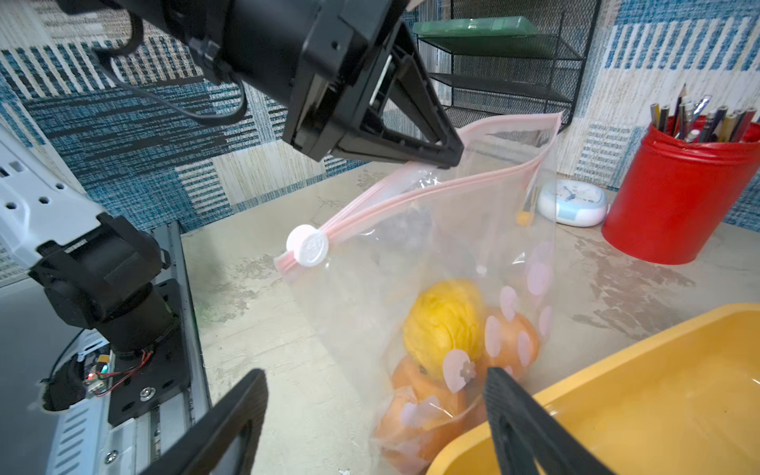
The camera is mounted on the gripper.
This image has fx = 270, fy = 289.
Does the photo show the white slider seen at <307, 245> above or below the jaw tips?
above
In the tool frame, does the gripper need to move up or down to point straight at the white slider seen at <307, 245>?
up
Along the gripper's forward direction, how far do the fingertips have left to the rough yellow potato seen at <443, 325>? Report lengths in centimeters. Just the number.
8.7
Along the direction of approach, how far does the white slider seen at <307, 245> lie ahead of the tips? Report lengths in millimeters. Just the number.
51
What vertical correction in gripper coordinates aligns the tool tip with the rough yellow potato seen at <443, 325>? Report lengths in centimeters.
down by 5.5
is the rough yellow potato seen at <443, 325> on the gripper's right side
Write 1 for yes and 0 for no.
1
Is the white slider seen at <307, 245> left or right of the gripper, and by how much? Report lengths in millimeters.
left by 34
